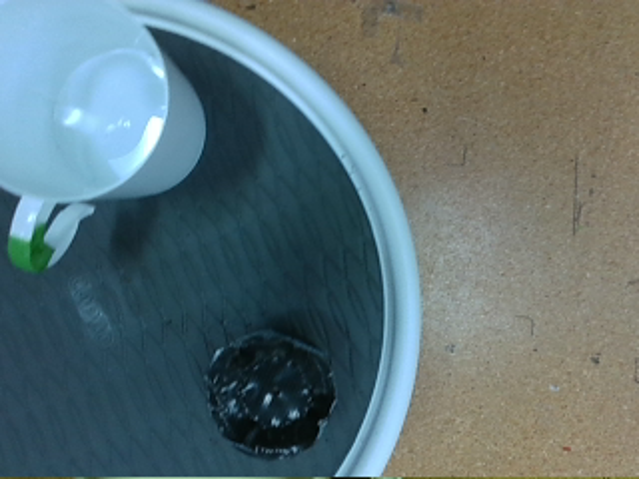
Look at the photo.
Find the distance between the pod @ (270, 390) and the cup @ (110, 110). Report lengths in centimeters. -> 14.3
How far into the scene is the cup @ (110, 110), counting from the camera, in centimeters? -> 27.6
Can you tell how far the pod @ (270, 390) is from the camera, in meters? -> 0.248
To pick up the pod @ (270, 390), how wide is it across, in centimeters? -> 5.1
